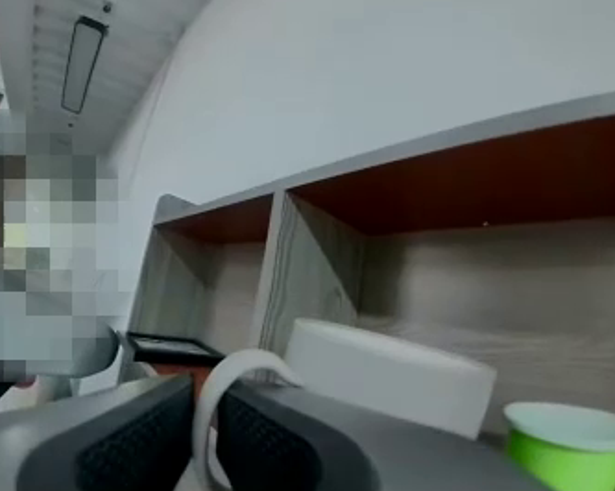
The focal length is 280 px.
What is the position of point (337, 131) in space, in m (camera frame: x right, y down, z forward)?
(0.046, -0.158, 0.389)

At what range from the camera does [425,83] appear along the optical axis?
1.023ft

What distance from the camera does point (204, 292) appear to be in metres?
0.48

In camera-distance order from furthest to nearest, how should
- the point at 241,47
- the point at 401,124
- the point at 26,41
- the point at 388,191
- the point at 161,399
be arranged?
the point at 26,41 > the point at 241,47 > the point at 401,124 > the point at 388,191 > the point at 161,399

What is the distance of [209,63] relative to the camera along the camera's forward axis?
2.926 feet

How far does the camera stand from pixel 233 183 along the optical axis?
0.54 metres

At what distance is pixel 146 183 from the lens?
101.5cm

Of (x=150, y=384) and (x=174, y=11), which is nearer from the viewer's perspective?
(x=150, y=384)

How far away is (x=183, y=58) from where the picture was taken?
1.25 metres

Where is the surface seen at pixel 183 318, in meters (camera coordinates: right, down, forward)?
(-0.215, 0.134, 0.455)

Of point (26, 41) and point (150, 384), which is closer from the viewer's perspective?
point (150, 384)

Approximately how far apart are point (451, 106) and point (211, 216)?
0.979 ft

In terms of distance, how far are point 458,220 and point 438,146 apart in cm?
11.2

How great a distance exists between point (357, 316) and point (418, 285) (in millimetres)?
69

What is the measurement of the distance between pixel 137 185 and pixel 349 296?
1.22 m

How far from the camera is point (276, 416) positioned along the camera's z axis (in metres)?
0.08

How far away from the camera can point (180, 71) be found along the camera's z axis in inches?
47.74

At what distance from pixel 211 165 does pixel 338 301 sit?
50.9 centimetres

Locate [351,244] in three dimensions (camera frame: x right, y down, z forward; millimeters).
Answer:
(45, -1, 293)

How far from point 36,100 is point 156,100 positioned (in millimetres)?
2096

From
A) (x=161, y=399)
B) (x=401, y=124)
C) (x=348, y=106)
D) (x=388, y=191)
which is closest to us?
(x=161, y=399)

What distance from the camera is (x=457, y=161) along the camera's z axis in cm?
15.6

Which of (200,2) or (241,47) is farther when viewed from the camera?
(200,2)
